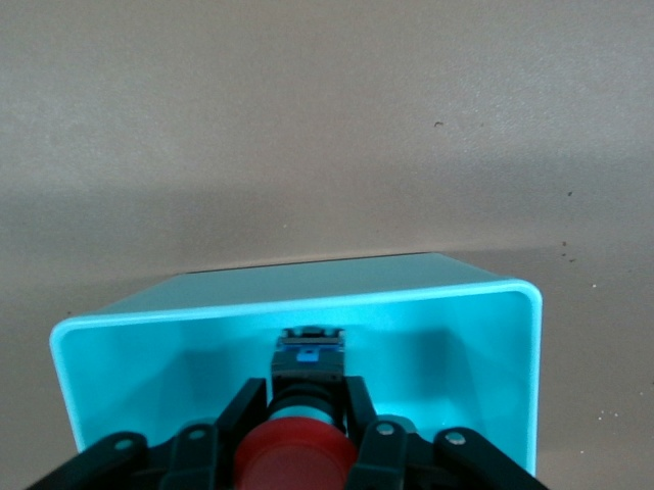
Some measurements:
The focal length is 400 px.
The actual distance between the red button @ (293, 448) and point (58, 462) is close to 16.6 cm.
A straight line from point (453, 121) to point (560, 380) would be 14.0 cm long.
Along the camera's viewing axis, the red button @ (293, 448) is 11.0 cm out.
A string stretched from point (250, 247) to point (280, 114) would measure 6.0 cm.
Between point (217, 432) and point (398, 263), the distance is 9.1 cm.
